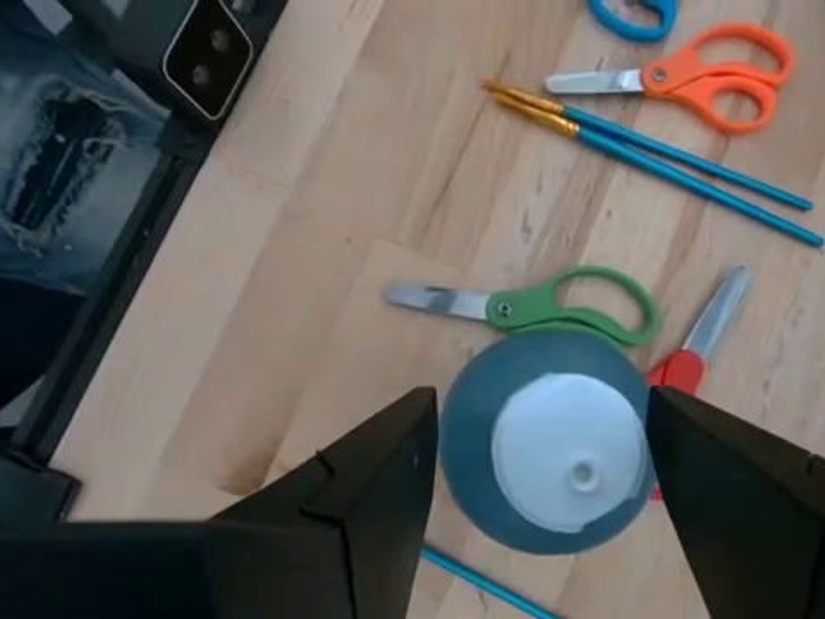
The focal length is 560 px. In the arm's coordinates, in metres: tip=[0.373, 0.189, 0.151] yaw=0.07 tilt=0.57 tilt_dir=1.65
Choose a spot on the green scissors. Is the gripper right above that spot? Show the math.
Green scissors: pixel (525, 308)
Spot straight below the gripper: (541, 406)
Gap right in the picture ≈ 0.005 m (measured parallel to the ground, though from here the point appears left of the landing spot)
Gap up in the picture ≈ 0.050 m
Picture right, in the arm's axes = (cos(yaw), sin(yaw)) = (cos(0.07), sin(0.07)) = (0.998, 0.070)
Picture up, in the arm's axes = (-sin(yaw), cos(yaw)) = (-0.070, 0.998)
Move = gap right × picture right + gap up × picture up = 0.005 × (0.998, 0.070) + 0.050 × (-0.070, 0.998) = (0.001, 0.050) m
New position = tip + move = (0.373, 0.189) + (0.001, 0.050) = (0.374, 0.239) m
Distance to move = √(0.001² + 0.050²) = 0.050 m
Lined up (within 0.02 m)? 0.050 ≥ 0.02, so no
